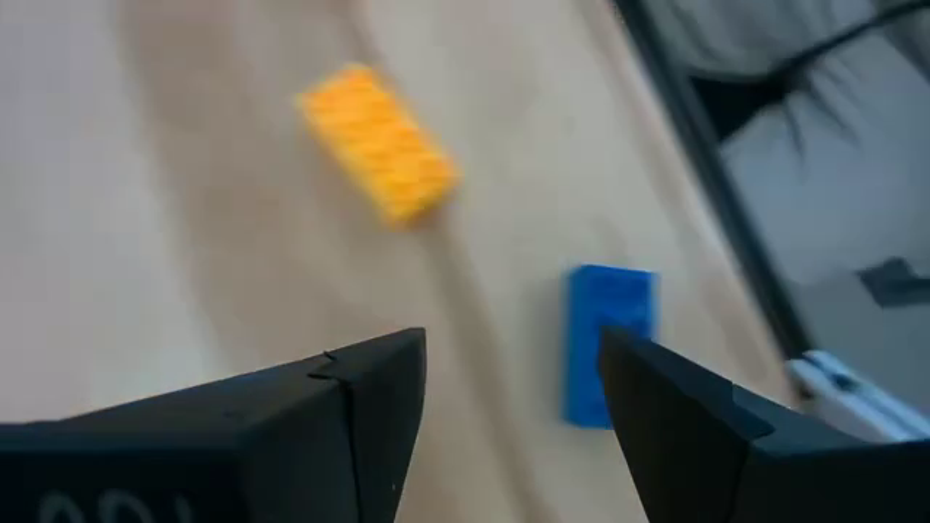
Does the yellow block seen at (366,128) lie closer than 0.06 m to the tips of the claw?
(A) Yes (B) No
B
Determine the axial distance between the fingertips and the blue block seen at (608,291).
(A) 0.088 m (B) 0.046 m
A
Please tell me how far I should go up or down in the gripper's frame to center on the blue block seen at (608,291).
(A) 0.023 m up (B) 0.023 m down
B
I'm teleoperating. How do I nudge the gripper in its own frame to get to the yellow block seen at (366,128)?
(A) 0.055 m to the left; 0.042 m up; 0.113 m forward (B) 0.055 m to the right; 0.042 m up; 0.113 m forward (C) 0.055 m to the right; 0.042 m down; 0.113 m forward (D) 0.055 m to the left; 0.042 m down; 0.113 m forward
A
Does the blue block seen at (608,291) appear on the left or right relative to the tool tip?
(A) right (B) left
A
